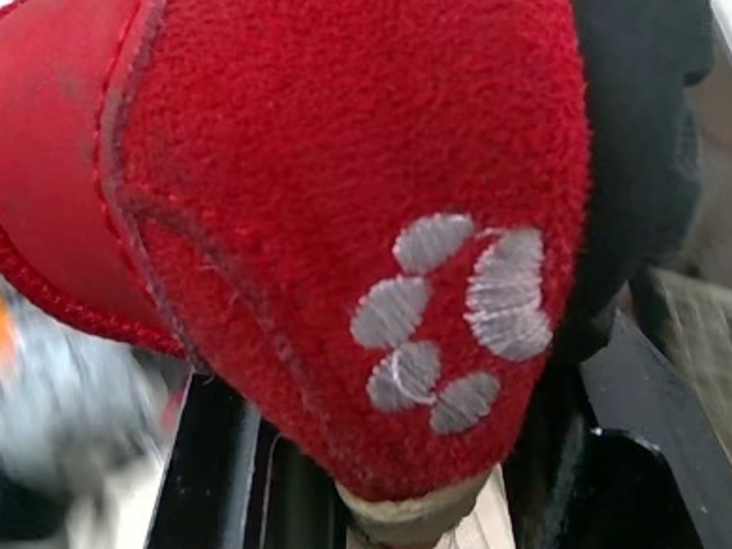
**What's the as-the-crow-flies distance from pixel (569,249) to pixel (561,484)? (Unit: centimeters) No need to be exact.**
Approximately 2 cm

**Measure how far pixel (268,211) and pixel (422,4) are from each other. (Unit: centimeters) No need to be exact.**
Approximately 2 cm

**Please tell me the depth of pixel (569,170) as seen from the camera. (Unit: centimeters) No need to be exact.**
Approximately 5 cm

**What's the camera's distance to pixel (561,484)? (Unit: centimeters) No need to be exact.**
Approximately 7 cm

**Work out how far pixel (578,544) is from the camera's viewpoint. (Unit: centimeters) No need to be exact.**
Approximately 7 cm

